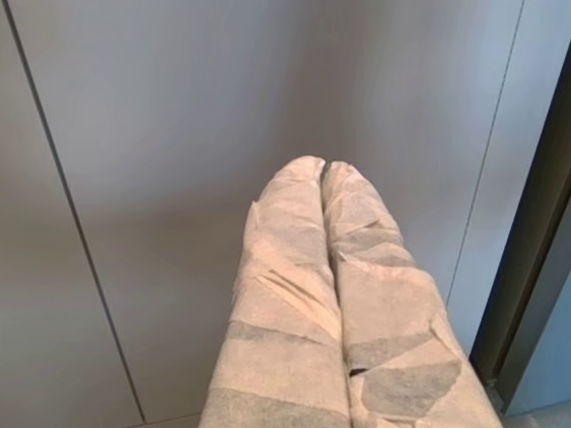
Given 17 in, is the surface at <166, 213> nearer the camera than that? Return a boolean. false
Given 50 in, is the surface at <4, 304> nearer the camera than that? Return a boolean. true
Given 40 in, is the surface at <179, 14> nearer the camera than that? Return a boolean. true
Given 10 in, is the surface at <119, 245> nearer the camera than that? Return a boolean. false
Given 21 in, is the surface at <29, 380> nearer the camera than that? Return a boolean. false
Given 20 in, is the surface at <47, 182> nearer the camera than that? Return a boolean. false
